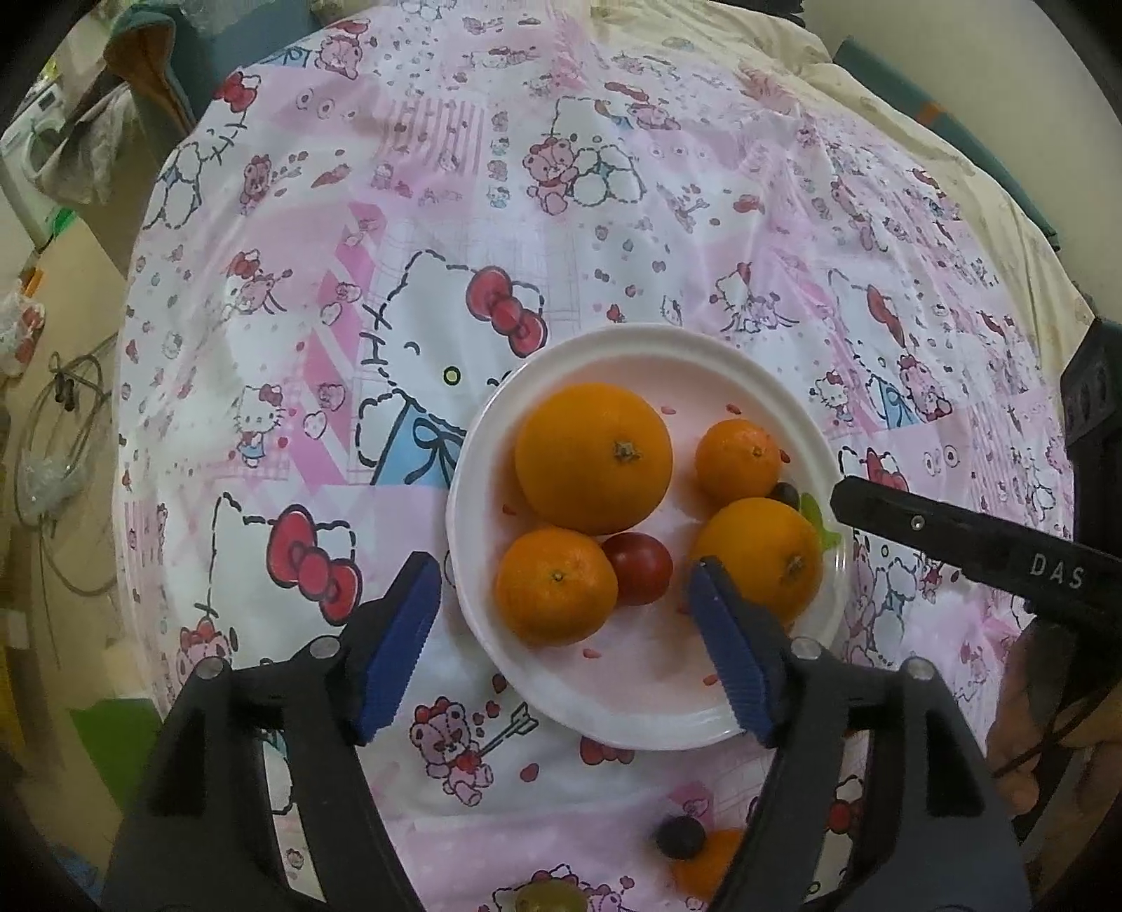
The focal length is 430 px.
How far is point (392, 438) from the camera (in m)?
0.173
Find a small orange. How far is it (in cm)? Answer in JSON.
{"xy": [555, 581], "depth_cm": 14.6}
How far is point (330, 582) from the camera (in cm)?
14.5
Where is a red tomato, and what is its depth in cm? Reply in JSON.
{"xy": [640, 558], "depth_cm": 17.0}
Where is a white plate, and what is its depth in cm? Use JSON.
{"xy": [640, 685], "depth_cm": 16.6}
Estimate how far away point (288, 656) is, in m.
0.129
